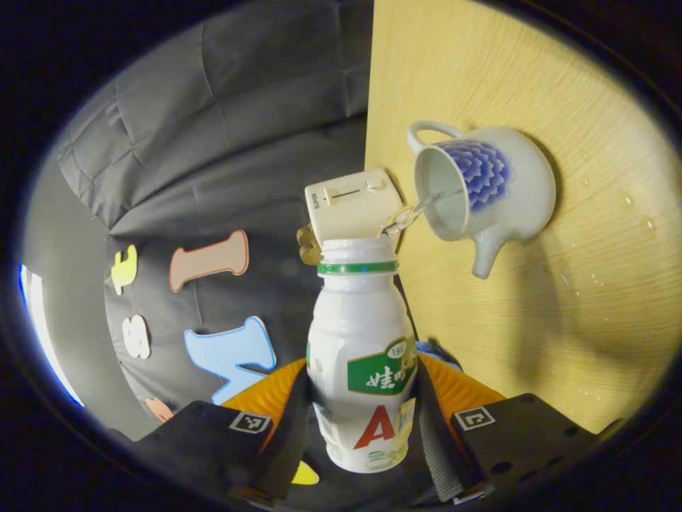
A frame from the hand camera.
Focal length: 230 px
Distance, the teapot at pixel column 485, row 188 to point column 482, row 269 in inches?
1.9
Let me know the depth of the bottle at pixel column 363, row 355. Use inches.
3.5
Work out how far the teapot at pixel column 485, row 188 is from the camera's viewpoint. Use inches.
3.6
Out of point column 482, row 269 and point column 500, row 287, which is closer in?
point column 482, row 269
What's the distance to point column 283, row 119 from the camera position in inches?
24.4
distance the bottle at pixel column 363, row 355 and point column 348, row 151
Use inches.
30.9
